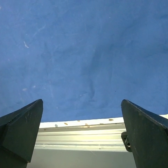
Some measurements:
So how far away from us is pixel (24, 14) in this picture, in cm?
28.4 centimetres, roughly.
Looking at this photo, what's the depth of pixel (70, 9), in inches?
Roughly 9.9 inches.
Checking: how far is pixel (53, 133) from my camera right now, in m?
I'd estimate 0.485 metres.
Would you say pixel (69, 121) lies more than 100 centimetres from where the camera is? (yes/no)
No.
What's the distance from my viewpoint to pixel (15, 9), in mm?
I'd estimate 284 millimetres.
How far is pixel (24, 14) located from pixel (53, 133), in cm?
About 37.8 centimetres, straight-line.
